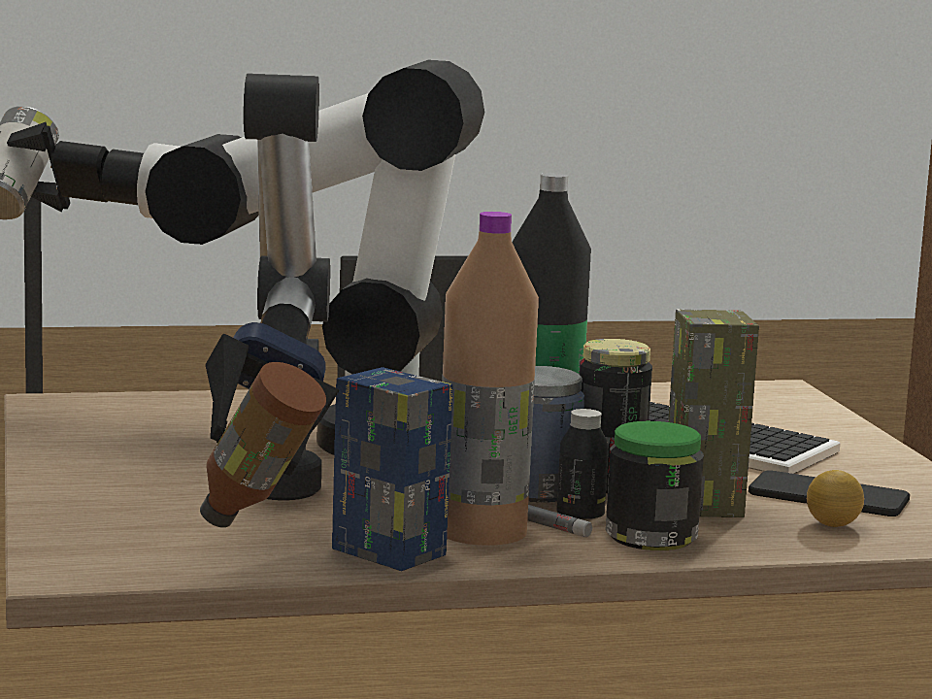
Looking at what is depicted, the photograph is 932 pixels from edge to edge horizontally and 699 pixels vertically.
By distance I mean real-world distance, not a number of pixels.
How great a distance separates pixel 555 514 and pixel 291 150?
439 mm

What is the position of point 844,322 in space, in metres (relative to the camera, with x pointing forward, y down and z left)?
(6.862, -0.094, -1.335)

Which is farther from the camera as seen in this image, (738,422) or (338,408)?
(738,422)

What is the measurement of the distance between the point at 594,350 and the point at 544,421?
97mm

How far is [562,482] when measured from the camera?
6.365 ft

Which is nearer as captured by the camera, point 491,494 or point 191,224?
point 491,494

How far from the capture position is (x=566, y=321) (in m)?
2.088

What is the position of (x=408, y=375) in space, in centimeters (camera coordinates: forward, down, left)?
(180.1, 2.4, 5.4)

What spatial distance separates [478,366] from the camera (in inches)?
71.18

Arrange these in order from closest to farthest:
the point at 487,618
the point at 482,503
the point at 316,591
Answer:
1. the point at 316,591
2. the point at 482,503
3. the point at 487,618

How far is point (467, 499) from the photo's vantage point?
1.839 meters

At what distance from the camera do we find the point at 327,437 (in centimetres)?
211.8

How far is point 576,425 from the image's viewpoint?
192.8 cm

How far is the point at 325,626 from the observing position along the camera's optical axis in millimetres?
3835

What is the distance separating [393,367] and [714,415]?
35.9cm

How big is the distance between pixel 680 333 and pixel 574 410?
132 mm

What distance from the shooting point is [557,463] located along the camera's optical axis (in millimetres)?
1973
